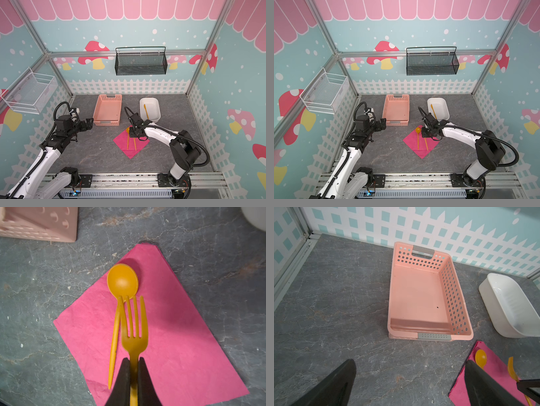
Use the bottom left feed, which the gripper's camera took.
1. How long would a straight line from the spoon at 122,281 to the fork at 133,345 be in cm? Just the number.
7.4
2. I want to know how far the spoon at 122,281 is from the camera. Give it in cm. Just the number.
13.5
3. Let me know the depth of the fork at 133,345. Give it in cm. Just the number.
9.1
4. Out of point 209,247 and point 2,391, which one is the farther away?
point 2,391
5. Does point 254,361 lie farther from the camera than point 31,374?
No
6. Give me the depth of point 182,284. Give it in cm. Just the number.
13.3
7. What's the range from the camera to point 66,285 in cm? Just the number.
17.9
8. How much distance separates the camera from point 25,251 in cm? Just the number.
19.2
